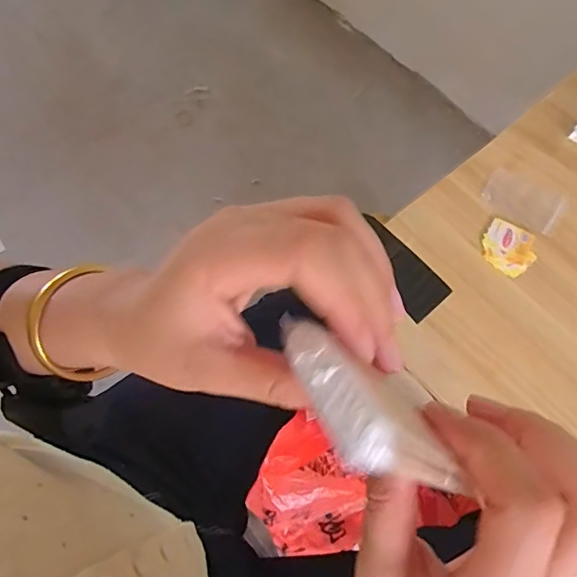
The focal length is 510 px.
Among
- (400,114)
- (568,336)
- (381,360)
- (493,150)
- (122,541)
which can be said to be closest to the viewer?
(381,360)

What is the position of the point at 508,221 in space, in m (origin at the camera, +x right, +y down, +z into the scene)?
(0.278, -0.085, 0.640)

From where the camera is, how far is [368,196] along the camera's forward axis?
1.346 meters

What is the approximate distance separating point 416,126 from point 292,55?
395 millimetres

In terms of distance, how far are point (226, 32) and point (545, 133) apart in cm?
101.2

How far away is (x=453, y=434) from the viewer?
0.579 feet

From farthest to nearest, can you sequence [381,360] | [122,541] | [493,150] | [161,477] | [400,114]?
[400,114], [493,150], [161,477], [122,541], [381,360]

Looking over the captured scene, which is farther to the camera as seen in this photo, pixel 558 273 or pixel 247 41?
pixel 247 41

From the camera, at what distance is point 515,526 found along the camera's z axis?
0.522 feet

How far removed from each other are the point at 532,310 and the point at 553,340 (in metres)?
0.041

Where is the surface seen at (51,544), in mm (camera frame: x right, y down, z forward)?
(-106, 114, 226)

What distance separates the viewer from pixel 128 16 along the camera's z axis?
1.411m

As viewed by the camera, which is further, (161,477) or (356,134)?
(356,134)

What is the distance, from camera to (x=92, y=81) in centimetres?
139.3

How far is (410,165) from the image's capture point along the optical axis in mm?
1299

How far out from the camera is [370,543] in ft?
0.642

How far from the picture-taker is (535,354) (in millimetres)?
580

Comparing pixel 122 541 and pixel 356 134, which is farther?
pixel 356 134

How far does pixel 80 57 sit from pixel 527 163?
1.228 meters

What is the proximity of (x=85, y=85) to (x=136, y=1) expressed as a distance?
0.279 meters

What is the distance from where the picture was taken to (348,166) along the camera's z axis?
136.4cm

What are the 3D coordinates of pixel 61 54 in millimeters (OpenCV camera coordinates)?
(-618, -637, 1381)

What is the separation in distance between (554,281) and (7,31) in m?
1.583
